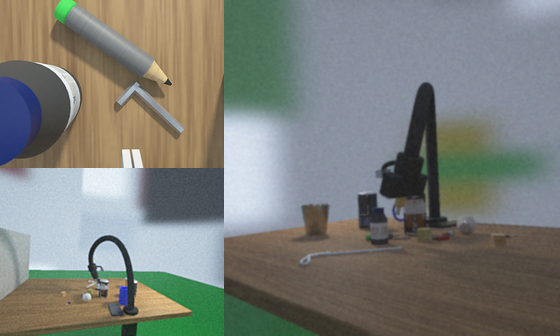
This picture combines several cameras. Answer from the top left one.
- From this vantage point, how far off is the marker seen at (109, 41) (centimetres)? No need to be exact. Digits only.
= 15
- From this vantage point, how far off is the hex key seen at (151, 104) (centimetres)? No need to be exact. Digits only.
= 16
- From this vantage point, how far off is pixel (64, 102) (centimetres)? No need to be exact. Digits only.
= 10
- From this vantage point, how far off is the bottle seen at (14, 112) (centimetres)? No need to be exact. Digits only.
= 7
